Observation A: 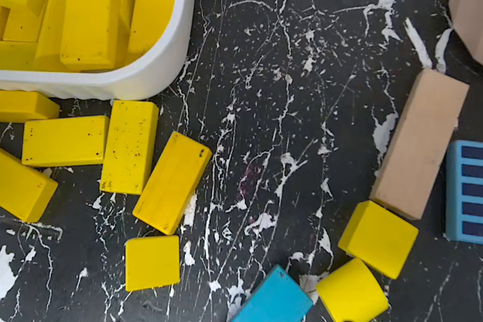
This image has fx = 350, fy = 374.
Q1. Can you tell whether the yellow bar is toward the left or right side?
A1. left

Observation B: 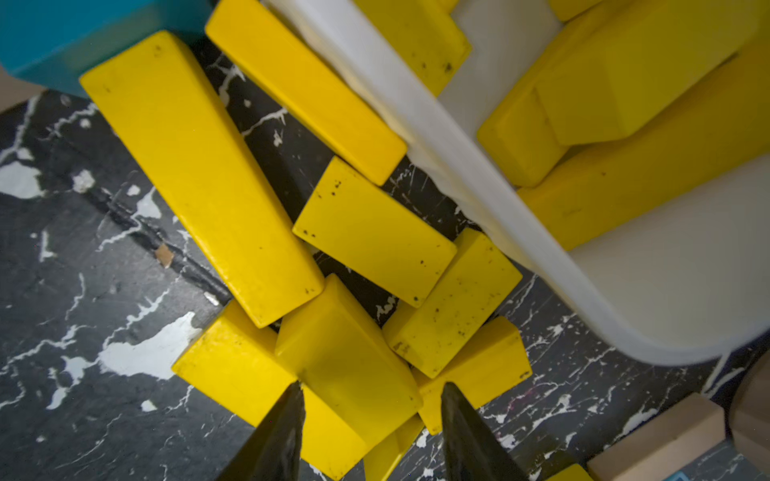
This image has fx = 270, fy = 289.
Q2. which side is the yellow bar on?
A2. left

